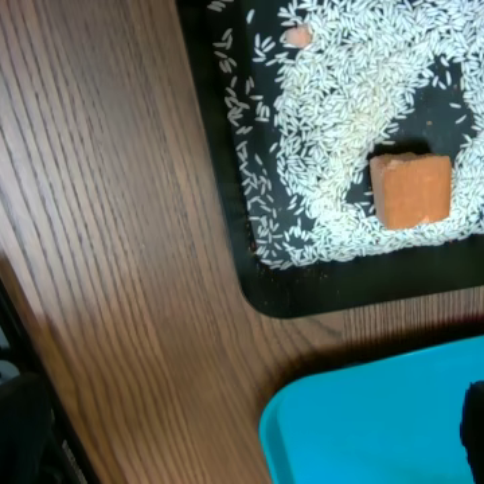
Input: What's the lateral misalignment of the small orange food cube at [412, 179] relative to the jaws in millimeters? No need to be exact. Just the number. Use signs: + is right.
Output: 79
Input: How big a vertical shift, in the end effector's frame, aims the gripper at the small orange food cube at [412, 179] in millimeters? No need to be exact. Just the number. Positive means down.
Output: -4
Input: What's the remaining forward stroke to the small orange food cube at [412, 179] in millimeters? No need to be exact. Just the number.
Output: 144
